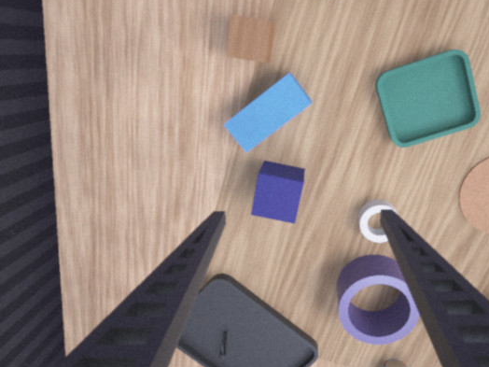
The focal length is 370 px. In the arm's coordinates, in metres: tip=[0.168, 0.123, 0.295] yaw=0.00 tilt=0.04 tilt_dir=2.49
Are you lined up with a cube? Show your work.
Cube: pixel (278, 191)
Spot straight below the gripper: (309, 105)
Gap right in the image ≈ -0.035 m
Gap up in the image ≈ -0.089 m
Image right, in the arm's axes = (cos(yaw), sin(yaw)) = (cos(0.00), sin(0.00)) = (1.000, 0.000)
Image up, in the arm's axes = (-sin(yaw), cos(yaw)) = (0.000, 1.000)
Move = gap right × image right + gap up × image up = -0.035 × (1.000, 0.000) + (-0.089) × (0.000, 1.000) = (-0.035, -0.089) m
Goal = tip + move = (0.168, 0.123) + (-0.035, -0.089) = (0.133, 0.034) m
Distance to move = √((-0.035)² + (-0.089)²) = 0.096 m
Lined up (within 0.02 m)? 0.096 ≥ 0.02, so no
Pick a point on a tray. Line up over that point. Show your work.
Tray: pixel (428, 98)
Spot straight below the gripper: (309, 105)
Gap right in the image ≈ 0.138 m
Gap up in the image ≈ 0.008 m
Image right, in the arm's axes = (cos(yaw), sin(yaw)) = (cos(0.00), sin(0.00)) = (1.000, 0.000)
Image up, in the arm's axes = (-sin(yaw), cos(yaw)) = (0.000, 1.000)
Move = gap right × image right + gap up × image up = 0.138 × (1.000, 0.000) + 0.008 × (0.000, 1.000) = (0.138, 0.008) m
Goal = tip + move = (0.168, 0.123) + (0.138, 0.008) = (0.306, 0.131) m
Distance to move = √(0.138² + 0.008²) = 0.138 m
Lined up to begin with (within 0.02 m)? 0.138 ≥ 0.02, so no
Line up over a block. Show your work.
Block: pixel (268, 112)
Spot straight below the gripper: (309, 105)
Gap right in the image ≈ -0.046 m
Gap up in the image ≈ -0.003 m
Image right, in the arm's axes = (cos(yaw), sin(yaw)) = (cos(0.00), sin(0.00)) = (1.000, 0.000)
Image up, in the arm's axes = (-sin(yaw), cos(yaw)) = (0.000, 1.000)
Move = gap right × image right + gap up × image up = -0.046 × (1.000, 0.000) + (-0.003) × (0.000, 1.000) = (-0.046, -0.003) m
Goal = tip + move = (0.168, 0.123) + (-0.046, -0.003) = (0.122, 0.120) m
Distance to move = √((-0.046)² + (-0.003)²) = 0.046 m
Lined up to begin with (within 0.02 m)? 0.046 ≥ 0.02, so no
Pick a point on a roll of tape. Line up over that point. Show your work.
Roll of tape: pixel (366, 215)
Spot straight below the gripper: (309, 105)
Gap right in the image ≈ 0.068 m
Gap up in the image ≈ -0.131 m
Image right, in the arm's axes = (cos(yaw), sin(yaw)) = (cos(0.00), sin(0.00)) = (1.000, 0.000)
Image up, in the arm's axes = (-sin(yaw), cos(yaw)) = (0.000, 1.000)
Move = gap right × image right + gap up × image up = 0.068 × (1.000, 0.000) + (-0.131) × (0.000, 1.000) = (0.068, -0.131) m
Goal = tip + move = (0.168, 0.123) + (0.068, -0.131) = (0.236, -0.008) m
Distance to move = √(0.068² + (-0.131)²) = 0.148 m
Lined up to begin with (within 0.02 m)? 0.148 ≥ 0.02, so no
